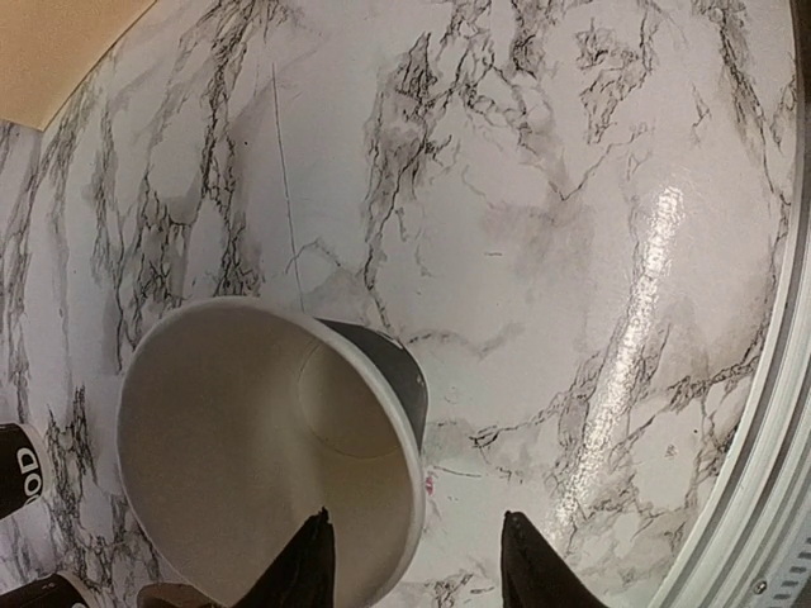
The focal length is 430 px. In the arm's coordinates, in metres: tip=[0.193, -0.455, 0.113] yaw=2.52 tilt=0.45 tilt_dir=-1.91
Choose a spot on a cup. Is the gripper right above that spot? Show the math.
Cup: pixel (216, 443)
Going straight down, the gripper lands at: (448, 426)
Gap right in the picture ≈ -0.073 m
Gap up in the picture ≈ 0.011 m (as if seen from straight overhead; perspective puts the point's pixel below the landing spot)
Picture right, in the arm's axes = (cos(yaw), sin(yaw)) = (cos(2.52), sin(2.52)) = (-0.813, 0.582)
Picture up, in the arm's axes = (-sin(yaw), cos(yaw)) = (-0.582, -0.813)
Move = gap right · picture right + gap up · picture up = -0.073 · (-0.813, 0.582) + 0.011 · (-0.582, -0.813) = (0.053, -0.051) m
Target = tip + move = (0.193, -0.455) + (0.053, -0.051) = (0.246, -0.506) m
Distance to move = √(0.053² + (-0.051)²) = 0.074 m
Lined up (within 0.02 m)? 0.074 ≥ 0.02, so no
